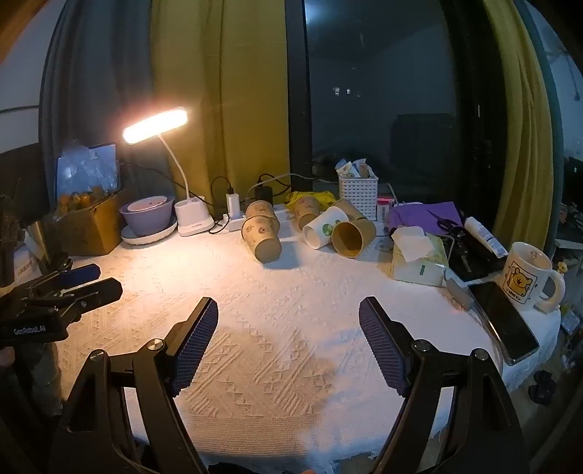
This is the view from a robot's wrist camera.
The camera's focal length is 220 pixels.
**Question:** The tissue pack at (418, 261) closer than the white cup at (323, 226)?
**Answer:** Yep

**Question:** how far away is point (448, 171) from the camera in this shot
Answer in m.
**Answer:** 0.799

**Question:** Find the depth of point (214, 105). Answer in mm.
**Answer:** 495

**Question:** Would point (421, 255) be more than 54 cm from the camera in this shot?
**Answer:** Nope

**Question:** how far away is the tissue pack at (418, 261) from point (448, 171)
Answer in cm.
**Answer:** 80.3

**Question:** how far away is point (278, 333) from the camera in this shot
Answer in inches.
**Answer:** 10.4

